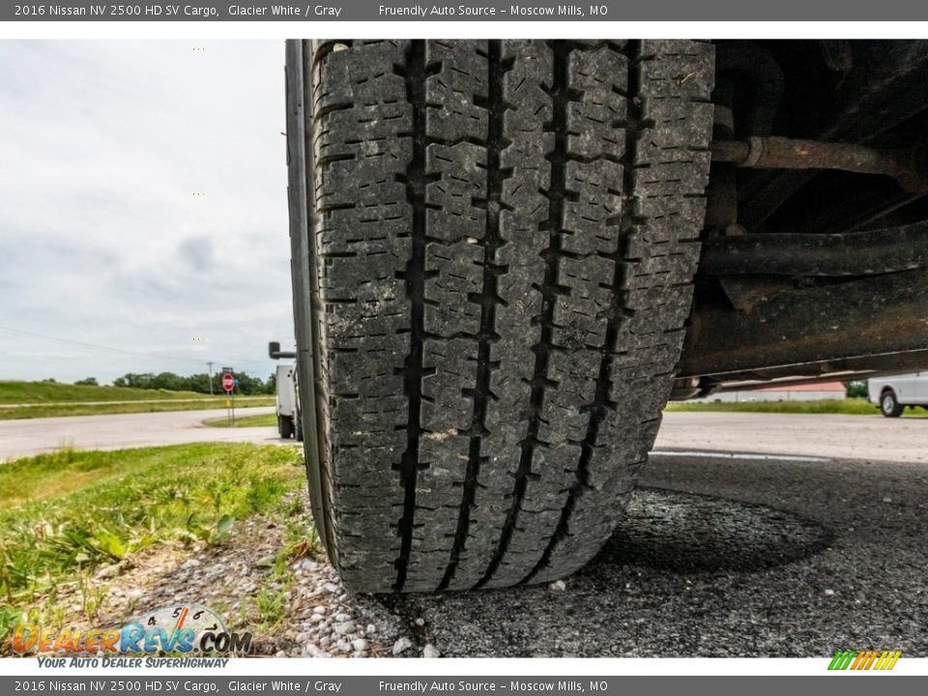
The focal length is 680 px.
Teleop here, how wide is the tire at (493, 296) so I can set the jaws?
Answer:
25.8 cm.
